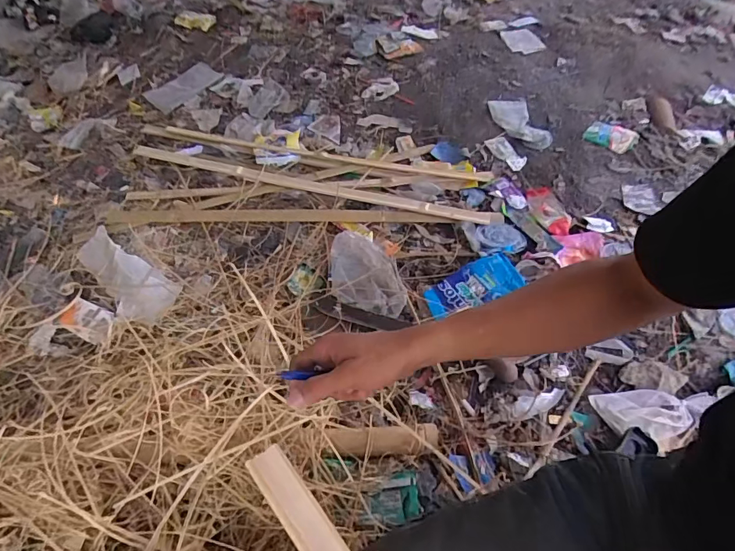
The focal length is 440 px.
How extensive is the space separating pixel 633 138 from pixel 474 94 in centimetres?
44.3

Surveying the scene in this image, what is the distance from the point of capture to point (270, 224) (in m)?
1.009

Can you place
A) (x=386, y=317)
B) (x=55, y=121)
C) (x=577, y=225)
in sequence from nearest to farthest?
(x=386, y=317) < (x=577, y=225) < (x=55, y=121)

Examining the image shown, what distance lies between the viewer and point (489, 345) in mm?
453

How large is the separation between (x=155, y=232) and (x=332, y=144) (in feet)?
1.678

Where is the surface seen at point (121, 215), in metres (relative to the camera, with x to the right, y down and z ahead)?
(-0.566, -0.137, 1.012)

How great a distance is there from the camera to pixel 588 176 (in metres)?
1.080

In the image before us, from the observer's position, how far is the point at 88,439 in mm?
601

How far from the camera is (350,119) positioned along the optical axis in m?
1.250

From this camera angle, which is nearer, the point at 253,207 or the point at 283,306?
the point at 283,306

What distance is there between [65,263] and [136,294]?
0.638ft

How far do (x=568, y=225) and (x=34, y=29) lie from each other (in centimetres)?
189.9

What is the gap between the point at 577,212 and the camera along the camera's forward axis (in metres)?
1.018

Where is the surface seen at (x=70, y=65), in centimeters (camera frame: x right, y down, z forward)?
(-98.1, -69.3, 145.4)

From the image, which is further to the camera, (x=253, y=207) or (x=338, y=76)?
(x=338, y=76)

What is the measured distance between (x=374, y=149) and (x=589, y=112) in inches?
24.48

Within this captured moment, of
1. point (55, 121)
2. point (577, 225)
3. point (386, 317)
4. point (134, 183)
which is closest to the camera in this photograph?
point (386, 317)

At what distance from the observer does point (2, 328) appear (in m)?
0.826

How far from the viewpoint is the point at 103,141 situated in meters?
1.219

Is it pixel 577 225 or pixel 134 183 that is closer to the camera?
pixel 577 225

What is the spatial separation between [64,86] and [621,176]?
164.8cm

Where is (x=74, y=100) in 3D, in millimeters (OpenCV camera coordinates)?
(-894, -533, 1343)

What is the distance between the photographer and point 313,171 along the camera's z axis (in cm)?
110.5
